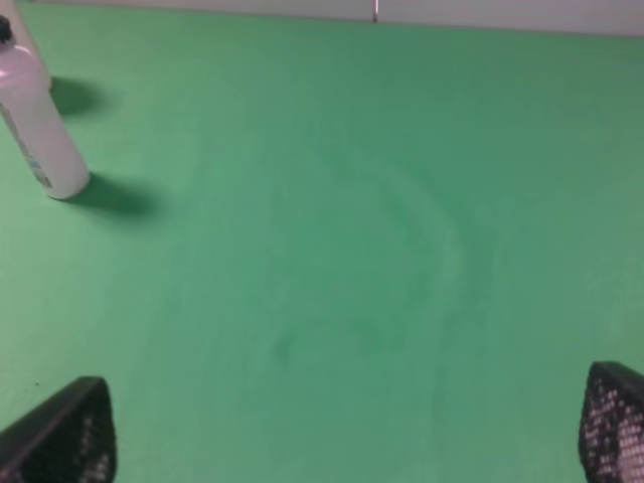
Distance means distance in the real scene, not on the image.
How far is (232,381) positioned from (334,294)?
0.10 metres

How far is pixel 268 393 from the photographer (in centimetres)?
39.1

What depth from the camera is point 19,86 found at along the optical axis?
422mm

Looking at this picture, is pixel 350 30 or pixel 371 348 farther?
pixel 350 30

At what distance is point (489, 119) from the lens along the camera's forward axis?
565 millimetres

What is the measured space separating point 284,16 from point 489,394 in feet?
1.63

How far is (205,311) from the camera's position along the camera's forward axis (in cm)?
43.5

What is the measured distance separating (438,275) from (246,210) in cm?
16.5

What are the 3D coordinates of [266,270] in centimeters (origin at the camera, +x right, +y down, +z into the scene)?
(-4.0, 1.9, 45.7)

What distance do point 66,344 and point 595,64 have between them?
0.55 meters

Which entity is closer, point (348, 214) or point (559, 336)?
point (559, 336)

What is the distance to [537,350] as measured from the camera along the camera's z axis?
40.4 centimetres

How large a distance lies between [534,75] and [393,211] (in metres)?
0.24

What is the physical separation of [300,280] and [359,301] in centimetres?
4.8

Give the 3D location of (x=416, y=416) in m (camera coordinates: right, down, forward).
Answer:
(0.060, 0.106, 0.378)

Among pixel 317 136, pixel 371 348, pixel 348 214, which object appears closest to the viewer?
pixel 371 348

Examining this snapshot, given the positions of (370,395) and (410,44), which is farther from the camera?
(410,44)

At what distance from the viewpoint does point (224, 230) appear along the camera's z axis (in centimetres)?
48.5

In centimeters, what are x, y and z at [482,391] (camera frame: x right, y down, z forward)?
(10.3, 9.3, 38.6)

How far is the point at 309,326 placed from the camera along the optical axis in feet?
1.39

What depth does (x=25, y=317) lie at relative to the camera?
1.440 feet

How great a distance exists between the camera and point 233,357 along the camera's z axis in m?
0.41

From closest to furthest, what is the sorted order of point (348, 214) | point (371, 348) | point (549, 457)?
1. point (549, 457)
2. point (371, 348)
3. point (348, 214)
